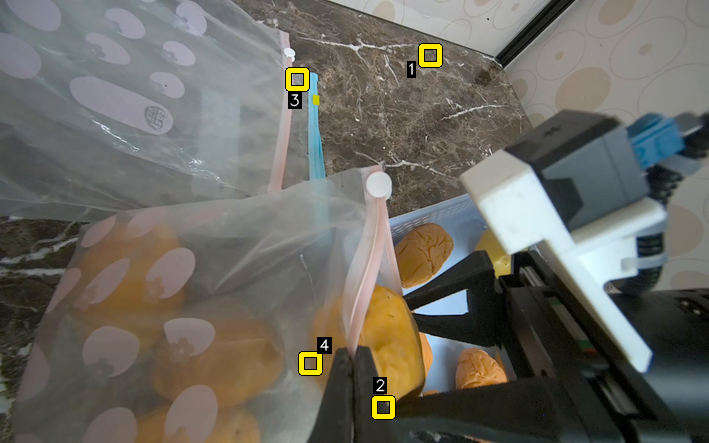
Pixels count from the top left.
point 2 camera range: 0.067 m
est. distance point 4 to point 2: 0.067 m
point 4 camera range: 0.125 m
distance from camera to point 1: 0.540 m
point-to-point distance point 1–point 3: 0.344 m
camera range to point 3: 0.352 m
